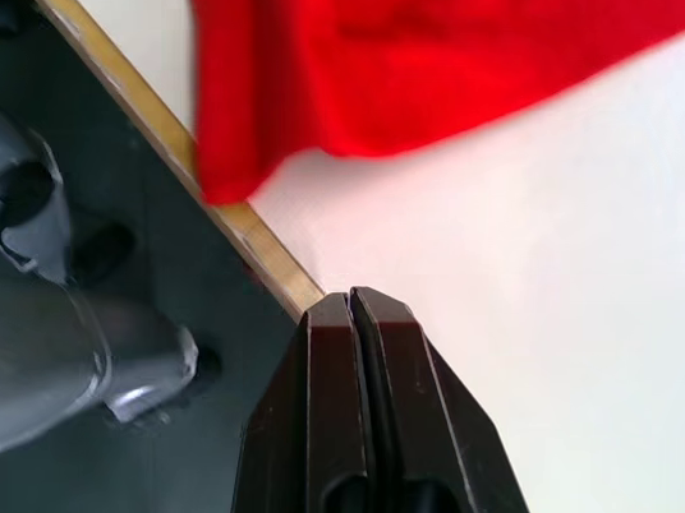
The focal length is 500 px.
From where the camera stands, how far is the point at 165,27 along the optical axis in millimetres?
161

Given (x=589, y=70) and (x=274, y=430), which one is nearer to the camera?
(x=274, y=430)

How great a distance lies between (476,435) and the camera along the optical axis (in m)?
0.062

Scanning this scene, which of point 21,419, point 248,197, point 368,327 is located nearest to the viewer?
point 368,327

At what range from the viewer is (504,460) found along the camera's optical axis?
6.1 centimetres

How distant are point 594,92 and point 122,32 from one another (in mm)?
154

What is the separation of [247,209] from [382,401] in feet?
0.296

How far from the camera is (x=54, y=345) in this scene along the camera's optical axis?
0.301 metres

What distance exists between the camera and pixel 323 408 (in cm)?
6.3

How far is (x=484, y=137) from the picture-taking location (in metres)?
0.152

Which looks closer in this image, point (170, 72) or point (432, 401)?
point (432, 401)

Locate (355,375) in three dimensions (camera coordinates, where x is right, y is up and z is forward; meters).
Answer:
(0.002, -0.016, 0.068)

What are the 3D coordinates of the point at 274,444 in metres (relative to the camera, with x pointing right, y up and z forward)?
(-0.008, -0.023, 0.060)

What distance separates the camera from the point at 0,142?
18.66 inches

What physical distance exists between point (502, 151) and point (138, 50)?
0.394ft

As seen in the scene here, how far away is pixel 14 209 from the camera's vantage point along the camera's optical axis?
0.537 m

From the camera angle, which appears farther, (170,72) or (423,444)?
(170,72)

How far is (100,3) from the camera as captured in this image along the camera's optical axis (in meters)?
0.161

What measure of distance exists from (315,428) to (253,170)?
3.83 inches

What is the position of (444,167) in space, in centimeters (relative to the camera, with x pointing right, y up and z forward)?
(3.0, 2.6, 14.9)

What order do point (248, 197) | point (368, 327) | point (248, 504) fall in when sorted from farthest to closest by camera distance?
point (248, 197), point (368, 327), point (248, 504)
